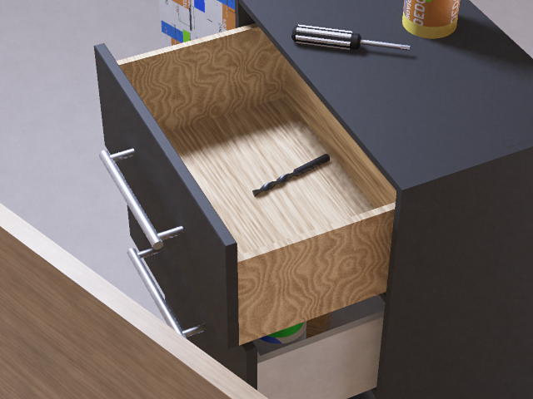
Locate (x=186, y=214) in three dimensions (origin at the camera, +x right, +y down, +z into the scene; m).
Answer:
(-0.077, 0.015, 1.185)

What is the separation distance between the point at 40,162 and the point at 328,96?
2.009 meters

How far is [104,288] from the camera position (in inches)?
43.02

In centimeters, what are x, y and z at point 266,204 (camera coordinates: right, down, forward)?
(0.0, 0.6, 134.7)

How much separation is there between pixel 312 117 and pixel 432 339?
297 mm

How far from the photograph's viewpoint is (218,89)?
4.702ft

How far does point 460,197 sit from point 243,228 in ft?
0.830

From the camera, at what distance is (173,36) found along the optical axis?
3239 millimetres

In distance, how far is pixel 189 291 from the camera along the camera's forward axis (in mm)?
1345

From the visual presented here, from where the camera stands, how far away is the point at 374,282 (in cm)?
123.6

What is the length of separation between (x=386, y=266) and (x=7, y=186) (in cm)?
200.6

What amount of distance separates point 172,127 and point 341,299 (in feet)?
1.096

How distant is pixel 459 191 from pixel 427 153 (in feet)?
0.157

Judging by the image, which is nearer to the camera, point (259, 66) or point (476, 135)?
point (476, 135)

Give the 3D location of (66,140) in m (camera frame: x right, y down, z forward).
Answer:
(-0.524, -0.153, 3.211)

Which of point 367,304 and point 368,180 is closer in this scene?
point 368,180

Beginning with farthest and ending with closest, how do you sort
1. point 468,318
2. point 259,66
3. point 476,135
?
point 259,66 → point 468,318 → point 476,135

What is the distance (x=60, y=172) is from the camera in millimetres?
3119

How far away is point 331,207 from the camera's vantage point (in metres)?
1.344

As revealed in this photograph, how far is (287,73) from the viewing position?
1.461 metres

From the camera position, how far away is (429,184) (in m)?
1.152

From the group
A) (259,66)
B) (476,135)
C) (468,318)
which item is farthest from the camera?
(259,66)

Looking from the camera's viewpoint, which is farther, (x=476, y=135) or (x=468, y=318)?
(x=468, y=318)
